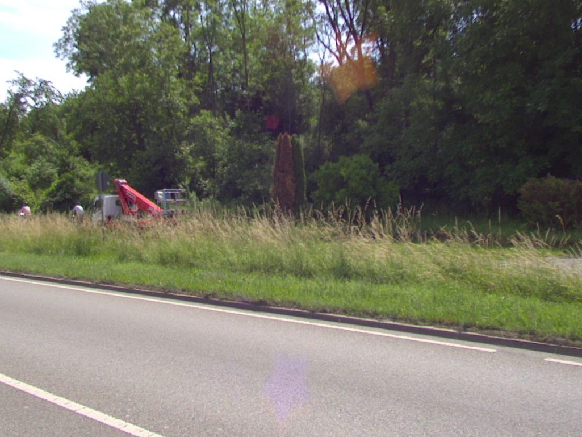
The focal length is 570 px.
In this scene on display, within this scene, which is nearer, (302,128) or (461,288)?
(461,288)

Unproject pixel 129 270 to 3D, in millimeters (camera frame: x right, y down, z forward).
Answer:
(-3340, 1050, 11501)

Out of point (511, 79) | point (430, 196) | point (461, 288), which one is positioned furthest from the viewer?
point (430, 196)

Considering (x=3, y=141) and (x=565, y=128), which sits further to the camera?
(x=3, y=141)

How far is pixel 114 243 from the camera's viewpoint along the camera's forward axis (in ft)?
53.5

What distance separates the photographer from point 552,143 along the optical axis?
2763cm

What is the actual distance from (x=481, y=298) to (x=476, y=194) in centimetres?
2185

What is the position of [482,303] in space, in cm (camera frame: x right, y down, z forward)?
(249, 107, 765)

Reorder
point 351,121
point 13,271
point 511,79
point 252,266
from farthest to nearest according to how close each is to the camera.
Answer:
1. point 351,121
2. point 511,79
3. point 13,271
4. point 252,266

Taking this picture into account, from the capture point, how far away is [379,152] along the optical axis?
35.4 meters

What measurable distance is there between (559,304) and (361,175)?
17998mm

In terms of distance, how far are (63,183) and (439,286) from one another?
1344 inches

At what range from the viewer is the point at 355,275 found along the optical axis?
32.5ft

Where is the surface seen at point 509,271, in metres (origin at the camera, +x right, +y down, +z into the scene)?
(3.17, 0.75, 8.52)

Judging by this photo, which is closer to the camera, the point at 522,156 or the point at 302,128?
the point at 522,156

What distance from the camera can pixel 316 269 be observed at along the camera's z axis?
10.3 metres

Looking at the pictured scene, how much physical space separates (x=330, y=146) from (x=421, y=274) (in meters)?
35.3

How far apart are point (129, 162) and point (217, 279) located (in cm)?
3221

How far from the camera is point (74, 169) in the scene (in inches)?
1860

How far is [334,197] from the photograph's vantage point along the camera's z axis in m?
26.0

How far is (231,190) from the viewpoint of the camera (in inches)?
1506

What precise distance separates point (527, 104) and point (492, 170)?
3647 mm

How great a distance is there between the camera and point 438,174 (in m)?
30.1
